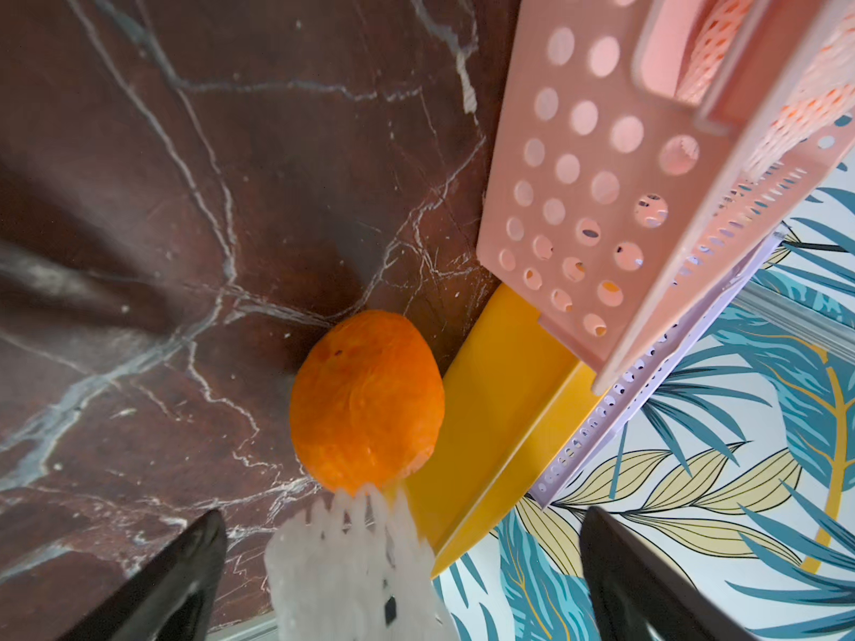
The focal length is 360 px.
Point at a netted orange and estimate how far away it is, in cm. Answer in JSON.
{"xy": [369, 399], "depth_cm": 11.5}
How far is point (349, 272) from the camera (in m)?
0.14
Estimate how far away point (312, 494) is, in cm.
22.2
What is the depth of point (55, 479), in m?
0.11
